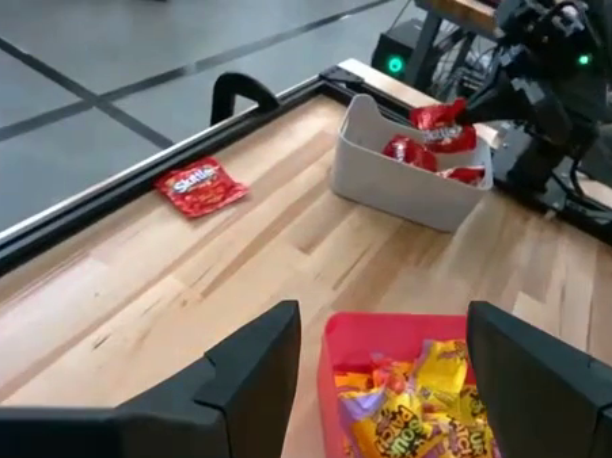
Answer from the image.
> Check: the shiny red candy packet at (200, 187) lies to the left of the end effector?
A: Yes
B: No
A
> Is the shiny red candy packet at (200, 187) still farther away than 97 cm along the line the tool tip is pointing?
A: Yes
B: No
B
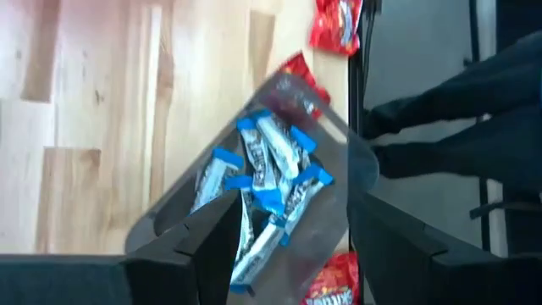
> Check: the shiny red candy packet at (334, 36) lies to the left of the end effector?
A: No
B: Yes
A
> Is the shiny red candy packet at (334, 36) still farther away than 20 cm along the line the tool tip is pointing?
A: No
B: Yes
B
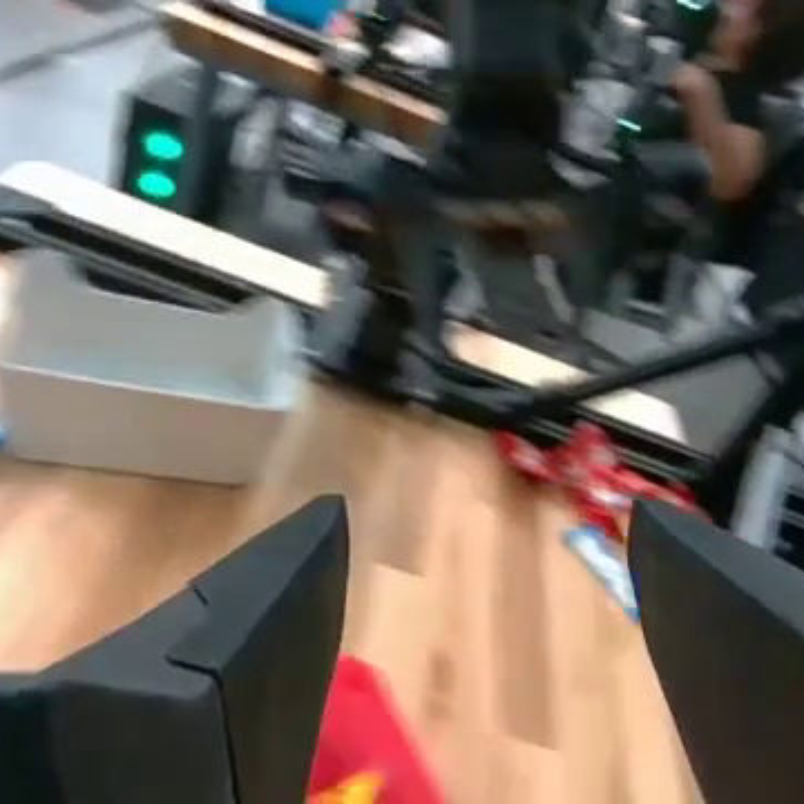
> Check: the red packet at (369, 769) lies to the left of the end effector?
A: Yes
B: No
A
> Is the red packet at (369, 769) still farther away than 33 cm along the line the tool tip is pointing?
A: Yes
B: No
B
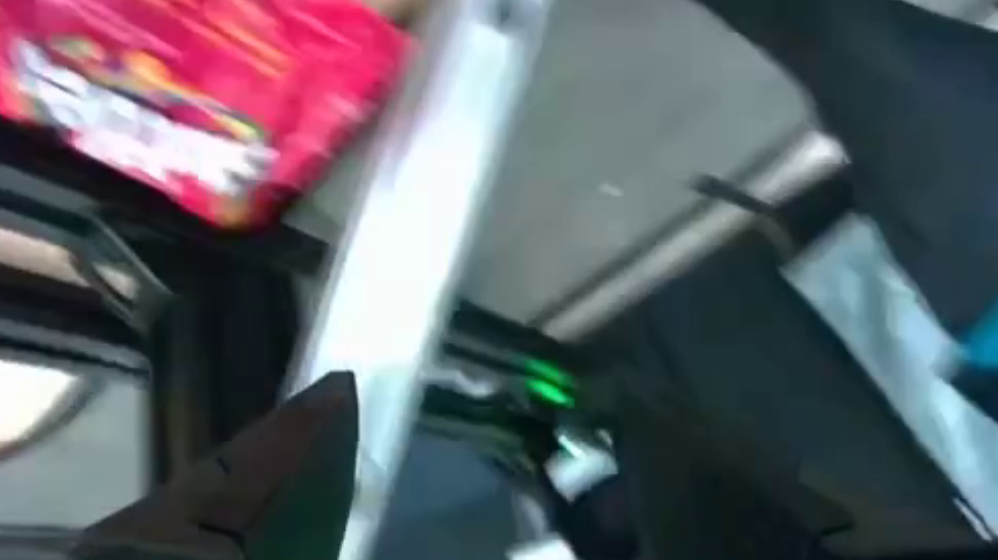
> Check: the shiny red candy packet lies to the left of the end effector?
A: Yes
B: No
A
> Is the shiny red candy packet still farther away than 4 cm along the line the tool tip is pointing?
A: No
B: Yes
B
